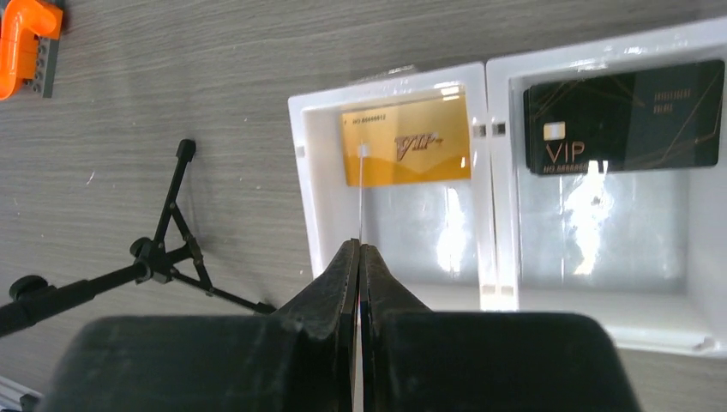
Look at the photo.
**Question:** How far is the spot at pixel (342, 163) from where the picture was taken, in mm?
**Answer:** Approx. 276 mm

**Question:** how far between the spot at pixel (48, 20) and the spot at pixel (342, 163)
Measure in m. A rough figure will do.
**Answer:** Approx. 0.38 m

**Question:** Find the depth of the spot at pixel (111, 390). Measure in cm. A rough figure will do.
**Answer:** Approx. 3 cm

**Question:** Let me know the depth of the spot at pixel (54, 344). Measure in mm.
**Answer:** Approx. 574 mm

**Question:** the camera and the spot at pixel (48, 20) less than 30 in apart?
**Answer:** Yes

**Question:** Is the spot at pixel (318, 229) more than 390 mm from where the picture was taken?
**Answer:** No

